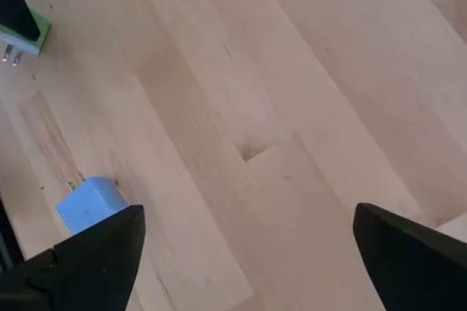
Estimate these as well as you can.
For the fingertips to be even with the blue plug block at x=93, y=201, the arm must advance 0.158 metres.
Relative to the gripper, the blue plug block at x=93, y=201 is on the left.
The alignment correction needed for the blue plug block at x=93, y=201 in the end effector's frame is 0.118 metres left and 0.076 metres down.
